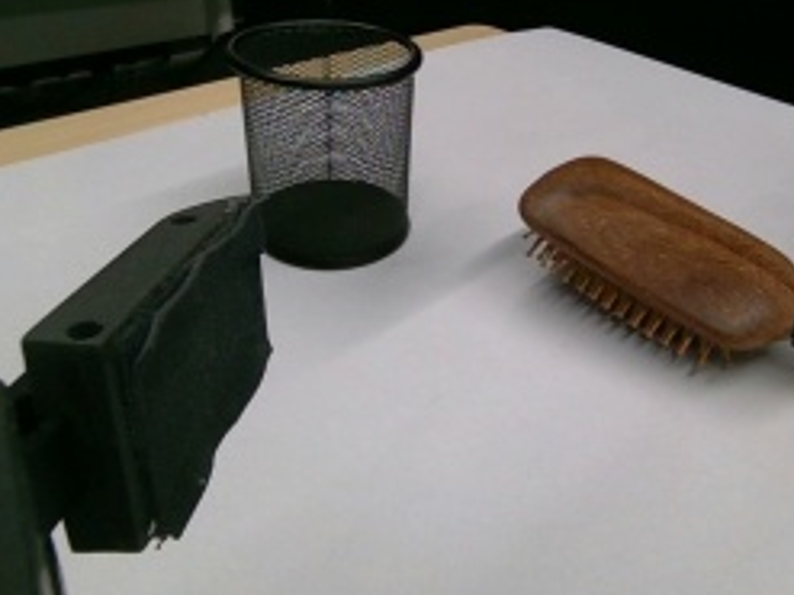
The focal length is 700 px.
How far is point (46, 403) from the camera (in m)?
0.07
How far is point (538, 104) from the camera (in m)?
0.56
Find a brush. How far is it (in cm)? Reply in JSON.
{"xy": [660, 249], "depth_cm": 30.5}
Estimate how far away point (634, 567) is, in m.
0.23
